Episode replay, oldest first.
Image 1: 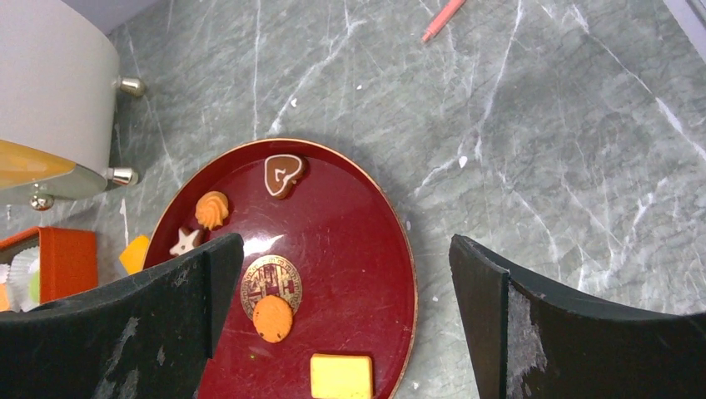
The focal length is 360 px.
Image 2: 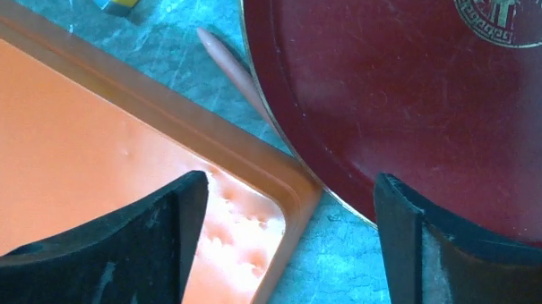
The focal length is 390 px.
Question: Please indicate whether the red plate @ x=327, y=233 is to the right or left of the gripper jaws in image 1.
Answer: Left.

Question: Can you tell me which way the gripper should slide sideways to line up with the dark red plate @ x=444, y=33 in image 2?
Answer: Right.

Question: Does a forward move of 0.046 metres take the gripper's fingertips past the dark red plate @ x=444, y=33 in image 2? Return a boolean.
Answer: False

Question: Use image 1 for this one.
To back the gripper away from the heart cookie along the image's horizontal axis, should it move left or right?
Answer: Right.

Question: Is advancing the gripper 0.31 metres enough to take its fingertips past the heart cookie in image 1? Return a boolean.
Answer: True

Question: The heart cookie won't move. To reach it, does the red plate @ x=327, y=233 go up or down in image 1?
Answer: Up.

